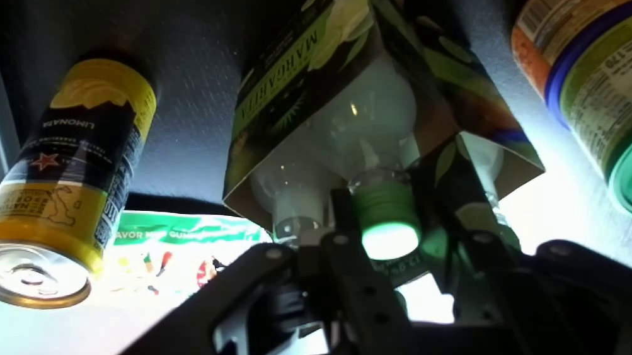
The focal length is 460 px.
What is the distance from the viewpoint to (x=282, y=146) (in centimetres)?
19.5

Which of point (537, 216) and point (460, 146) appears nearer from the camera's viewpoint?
point (460, 146)

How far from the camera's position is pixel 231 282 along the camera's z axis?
0.107m

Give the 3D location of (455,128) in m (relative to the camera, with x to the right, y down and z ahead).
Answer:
(0.055, -0.019, 0.182)

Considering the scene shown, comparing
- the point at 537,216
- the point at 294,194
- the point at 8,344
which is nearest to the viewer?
the point at 294,194

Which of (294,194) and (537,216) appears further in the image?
(537,216)

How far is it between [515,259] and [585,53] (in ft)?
0.502

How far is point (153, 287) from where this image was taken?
43.2 centimetres

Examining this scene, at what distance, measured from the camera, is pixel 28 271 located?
7.96 inches

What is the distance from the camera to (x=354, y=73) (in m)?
0.176

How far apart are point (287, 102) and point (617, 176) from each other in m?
0.149

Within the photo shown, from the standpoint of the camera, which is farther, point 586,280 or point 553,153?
point 553,153

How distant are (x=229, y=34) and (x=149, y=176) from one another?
14.2 centimetres

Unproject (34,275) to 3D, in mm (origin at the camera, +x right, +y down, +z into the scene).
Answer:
(-126, 44, 205)

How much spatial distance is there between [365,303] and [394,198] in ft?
0.230

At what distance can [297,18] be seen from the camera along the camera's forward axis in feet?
0.837

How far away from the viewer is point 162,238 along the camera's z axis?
386mm

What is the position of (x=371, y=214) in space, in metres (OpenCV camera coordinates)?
(0.018, 0.012, 0.155)

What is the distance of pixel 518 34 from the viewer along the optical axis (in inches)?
11.06

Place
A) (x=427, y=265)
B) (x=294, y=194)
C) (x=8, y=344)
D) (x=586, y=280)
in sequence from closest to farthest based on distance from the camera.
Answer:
(x=586, y=280) < (x=427, y=265) < (x=294, y=194) < (x=8, y=344)

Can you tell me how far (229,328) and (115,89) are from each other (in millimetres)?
212

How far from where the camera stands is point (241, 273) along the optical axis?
4.34 inches

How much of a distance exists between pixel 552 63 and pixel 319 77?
5.28 inches
